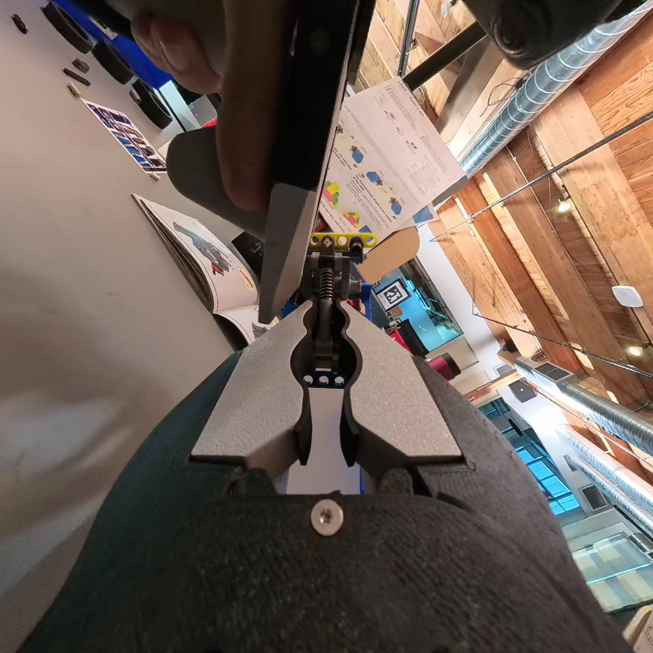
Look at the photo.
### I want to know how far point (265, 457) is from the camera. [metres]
Looks like 0.07 metres.

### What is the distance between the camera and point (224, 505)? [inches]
Roughly 2 inches.

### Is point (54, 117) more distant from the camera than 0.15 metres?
Yes

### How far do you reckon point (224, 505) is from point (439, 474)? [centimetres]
Straight line: 4 centimetres.

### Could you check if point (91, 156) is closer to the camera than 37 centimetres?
Yes

